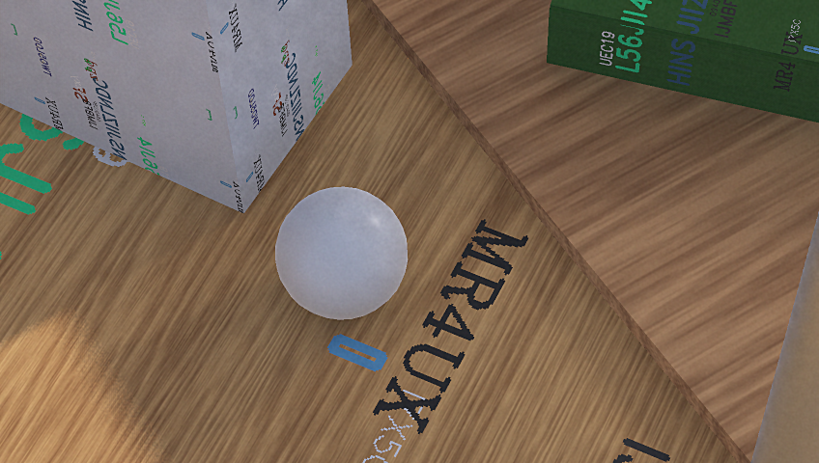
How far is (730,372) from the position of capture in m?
0.543

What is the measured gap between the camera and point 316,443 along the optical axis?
1.781ft

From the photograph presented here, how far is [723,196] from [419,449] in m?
0.127

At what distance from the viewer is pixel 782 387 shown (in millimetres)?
459

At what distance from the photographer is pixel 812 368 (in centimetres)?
44.2

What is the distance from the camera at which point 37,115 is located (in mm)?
610

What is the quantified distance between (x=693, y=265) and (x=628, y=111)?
0.203 ft

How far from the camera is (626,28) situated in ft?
1.920

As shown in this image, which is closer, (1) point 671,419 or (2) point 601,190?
(1) point 671,419

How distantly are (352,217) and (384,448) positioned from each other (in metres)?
0.068

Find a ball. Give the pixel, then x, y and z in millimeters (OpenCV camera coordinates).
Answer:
(341,253), at (-20, 6, 536)

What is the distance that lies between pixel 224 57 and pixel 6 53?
0.311 feet

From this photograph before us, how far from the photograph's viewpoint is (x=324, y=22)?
585 millimetres

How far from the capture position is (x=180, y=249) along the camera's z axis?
58.3cm

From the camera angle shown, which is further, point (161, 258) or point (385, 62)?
point (385, 62)

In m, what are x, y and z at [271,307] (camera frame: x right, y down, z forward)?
(-0.042, 0.023, 0.570)

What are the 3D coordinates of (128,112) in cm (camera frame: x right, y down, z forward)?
(-8.7, -3.7, 57.6)

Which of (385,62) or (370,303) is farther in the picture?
(385,62)
